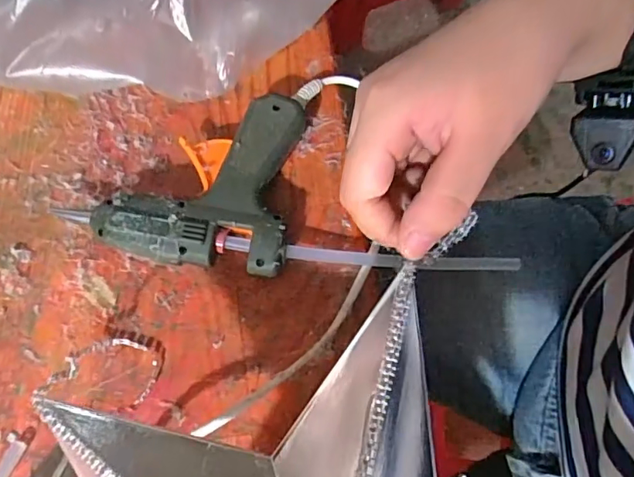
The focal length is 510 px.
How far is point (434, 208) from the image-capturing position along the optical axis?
0.209 m

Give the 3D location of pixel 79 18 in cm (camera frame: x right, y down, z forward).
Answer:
(-11.3, -10.5, 24.2)

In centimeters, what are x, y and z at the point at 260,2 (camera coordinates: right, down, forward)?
(-3.2, -13.3, 28.7)

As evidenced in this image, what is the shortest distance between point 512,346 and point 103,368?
0.307 m

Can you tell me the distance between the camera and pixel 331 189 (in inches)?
12.67

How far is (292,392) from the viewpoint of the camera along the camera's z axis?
288mm

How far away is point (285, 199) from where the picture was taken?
0.319 m

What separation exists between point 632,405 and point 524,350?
17.8cm

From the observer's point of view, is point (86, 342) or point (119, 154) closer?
point (86, 342)

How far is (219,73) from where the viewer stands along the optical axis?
274mm

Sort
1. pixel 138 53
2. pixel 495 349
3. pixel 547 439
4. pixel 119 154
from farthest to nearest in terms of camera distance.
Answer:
1. pixel 495 349
2. pixel 547 439
3. pixel 119 154
4. pixel 138 53

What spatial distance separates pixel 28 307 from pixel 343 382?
7.43 inches

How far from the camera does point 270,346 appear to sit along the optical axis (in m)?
0.294

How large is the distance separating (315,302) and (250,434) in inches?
3.21

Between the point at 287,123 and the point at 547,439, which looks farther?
the point at 547,439

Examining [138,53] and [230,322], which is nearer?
[138,53]

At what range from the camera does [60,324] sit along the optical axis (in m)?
0.295

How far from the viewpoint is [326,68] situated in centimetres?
34.9

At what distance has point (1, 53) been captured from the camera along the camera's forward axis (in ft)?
0.782

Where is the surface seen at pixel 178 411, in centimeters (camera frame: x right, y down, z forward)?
(-7.7, 9.5, 28.1)

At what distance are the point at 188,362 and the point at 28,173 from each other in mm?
159

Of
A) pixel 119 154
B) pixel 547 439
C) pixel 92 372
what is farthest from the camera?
pixel 547 439

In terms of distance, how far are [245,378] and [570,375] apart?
20.0 centimetres
